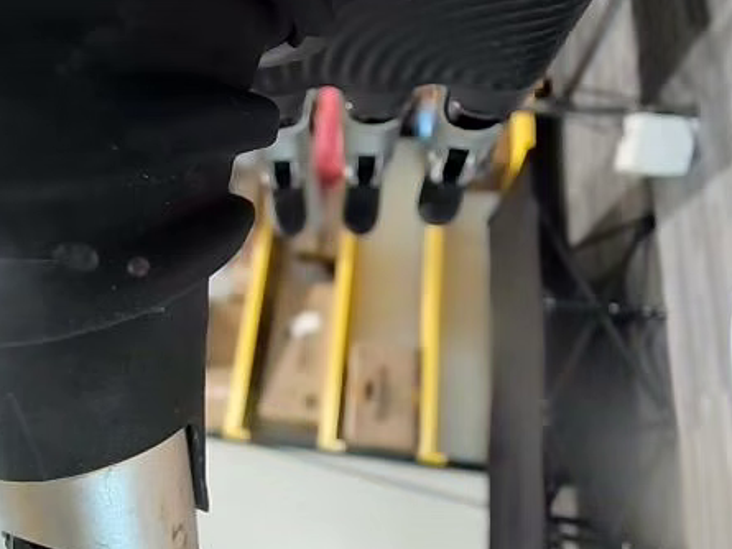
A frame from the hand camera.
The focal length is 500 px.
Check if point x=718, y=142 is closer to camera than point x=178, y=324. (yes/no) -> no
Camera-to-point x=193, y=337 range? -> around 0.074 m
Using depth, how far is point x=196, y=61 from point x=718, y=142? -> around 1.574 m
